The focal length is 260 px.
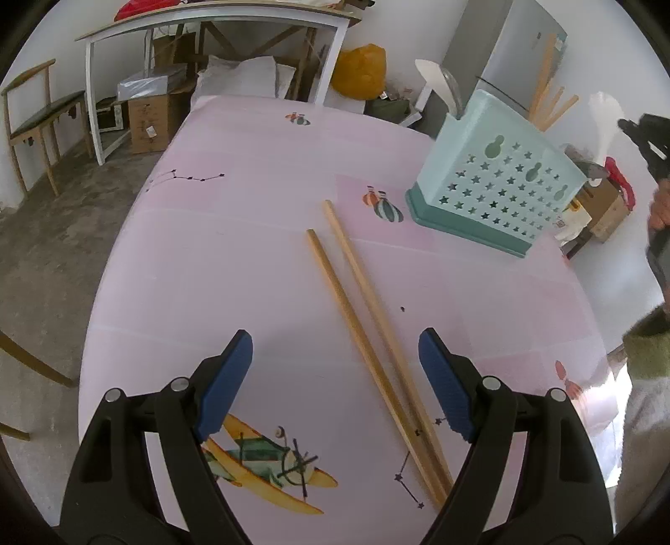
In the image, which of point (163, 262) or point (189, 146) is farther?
point (189, 146)

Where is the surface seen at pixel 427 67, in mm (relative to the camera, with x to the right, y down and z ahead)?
(83, -181, 170)

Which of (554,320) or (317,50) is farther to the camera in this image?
(317,50)

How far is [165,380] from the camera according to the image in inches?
4.00

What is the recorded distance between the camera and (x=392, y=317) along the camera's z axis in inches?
6.52

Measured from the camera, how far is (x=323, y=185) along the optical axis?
0.241 meters

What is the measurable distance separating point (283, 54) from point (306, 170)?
1773 mm

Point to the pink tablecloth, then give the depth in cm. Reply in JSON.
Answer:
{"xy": [230, 235], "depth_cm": 17.2}

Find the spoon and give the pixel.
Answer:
[605, 122]

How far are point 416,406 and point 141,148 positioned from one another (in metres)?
1.482

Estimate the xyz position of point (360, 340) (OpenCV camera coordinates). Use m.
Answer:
(0.014, 0.043, 0.147)

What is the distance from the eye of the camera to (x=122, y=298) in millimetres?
118

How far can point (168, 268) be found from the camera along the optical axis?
14.1 centimetres

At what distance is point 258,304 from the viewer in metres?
0.145

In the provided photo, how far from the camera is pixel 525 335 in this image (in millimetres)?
189

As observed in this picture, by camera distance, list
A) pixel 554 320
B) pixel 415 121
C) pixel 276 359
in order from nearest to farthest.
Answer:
pixel 276 359
pixel 554 320
pixel 415 121

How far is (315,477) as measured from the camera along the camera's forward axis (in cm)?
9.3

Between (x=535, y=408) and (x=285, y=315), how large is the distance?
0.435 ft

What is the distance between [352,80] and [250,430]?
5.690 ft

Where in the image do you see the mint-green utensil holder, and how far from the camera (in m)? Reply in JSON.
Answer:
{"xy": [498, 185], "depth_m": 0.204}
